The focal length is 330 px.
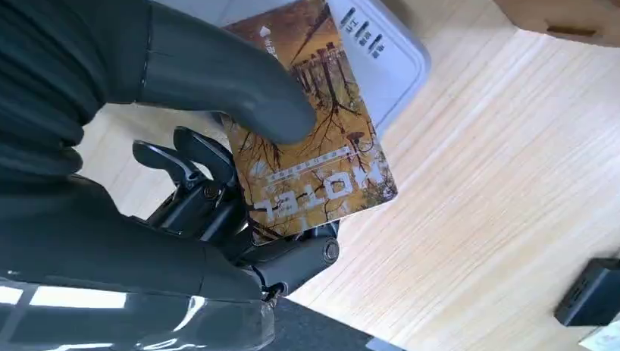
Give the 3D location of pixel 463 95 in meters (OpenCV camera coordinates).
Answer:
(0.104, -0.054, 0.222)

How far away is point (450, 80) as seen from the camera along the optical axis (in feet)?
0.71

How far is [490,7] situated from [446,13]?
0.03 m

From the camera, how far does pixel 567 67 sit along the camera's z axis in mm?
224

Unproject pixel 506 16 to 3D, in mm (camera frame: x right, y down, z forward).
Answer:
(123, -100, 204)

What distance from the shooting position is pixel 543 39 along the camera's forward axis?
21.2 centimetres

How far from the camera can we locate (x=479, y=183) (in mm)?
260

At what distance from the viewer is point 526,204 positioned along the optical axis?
10.93 inches

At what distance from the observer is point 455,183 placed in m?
0.26

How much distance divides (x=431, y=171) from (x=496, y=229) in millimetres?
96

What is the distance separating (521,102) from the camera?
0.23 metres

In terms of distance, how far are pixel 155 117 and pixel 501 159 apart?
0.817 feet

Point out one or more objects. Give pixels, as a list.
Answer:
- brown picture card [320,151]

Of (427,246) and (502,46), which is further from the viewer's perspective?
(427,246)

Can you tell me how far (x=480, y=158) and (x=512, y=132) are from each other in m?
0.03

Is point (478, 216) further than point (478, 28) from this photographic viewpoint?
Yes

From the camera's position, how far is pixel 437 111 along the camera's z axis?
22.5cm
